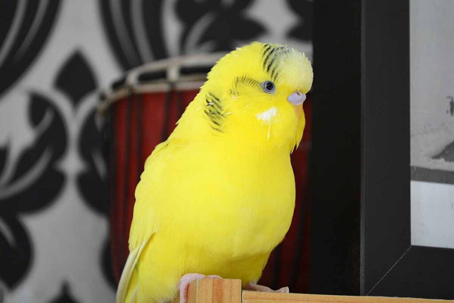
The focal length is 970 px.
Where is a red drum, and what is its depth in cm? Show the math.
Position in the image: (152, 124)
Edges: (108, 90), (306, 268)
Apparent size = sqrt((306 - 108)^2 + (268 - 90)^2) = 266 px
Physical size: about 20.0 cm
Depth = focal length * physical size / apparent size = 970 * 20.0 / 266 = 72.9 cm
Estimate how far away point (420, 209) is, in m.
0.556
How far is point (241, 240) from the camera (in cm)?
52.8
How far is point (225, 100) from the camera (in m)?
0.545
